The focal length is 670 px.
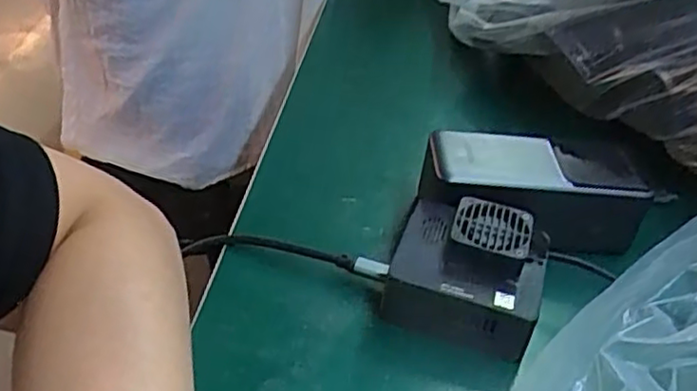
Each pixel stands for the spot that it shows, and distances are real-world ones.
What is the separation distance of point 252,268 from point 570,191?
19.0cm

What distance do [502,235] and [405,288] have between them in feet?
0.199

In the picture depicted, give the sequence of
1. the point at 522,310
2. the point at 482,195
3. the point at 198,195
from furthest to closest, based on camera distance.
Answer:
1. the point at 198,195
2. the point at 482,195
3. the point at 522,310

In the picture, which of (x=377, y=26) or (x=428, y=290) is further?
(x=377, y=26)

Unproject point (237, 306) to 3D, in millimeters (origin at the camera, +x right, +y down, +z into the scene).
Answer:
(-58, 58, 354)

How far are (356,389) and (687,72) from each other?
30.5 cm

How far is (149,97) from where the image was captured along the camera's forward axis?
2.804 ft

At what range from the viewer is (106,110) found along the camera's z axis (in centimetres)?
85.1

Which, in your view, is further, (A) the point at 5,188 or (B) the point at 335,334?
(B) the point at 335,334

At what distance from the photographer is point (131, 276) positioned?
28.4 cm

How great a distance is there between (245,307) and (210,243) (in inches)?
2.15

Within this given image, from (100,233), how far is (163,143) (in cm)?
58.8

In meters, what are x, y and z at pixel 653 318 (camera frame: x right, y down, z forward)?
(0.149, 0.060, 0.329)

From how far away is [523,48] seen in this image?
56.1 centimetres

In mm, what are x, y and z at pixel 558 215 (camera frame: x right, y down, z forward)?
(124, 12, 396)

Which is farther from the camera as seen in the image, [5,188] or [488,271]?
[488,271]

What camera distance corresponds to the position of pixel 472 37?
618 mm

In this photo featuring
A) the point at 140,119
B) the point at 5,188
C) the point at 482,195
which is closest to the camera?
the point at 5,188

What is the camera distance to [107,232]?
0.991 feet

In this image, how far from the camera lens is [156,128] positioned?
853mm

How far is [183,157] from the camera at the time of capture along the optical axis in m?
0.884

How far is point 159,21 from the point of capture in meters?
0.810

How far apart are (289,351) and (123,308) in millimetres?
96
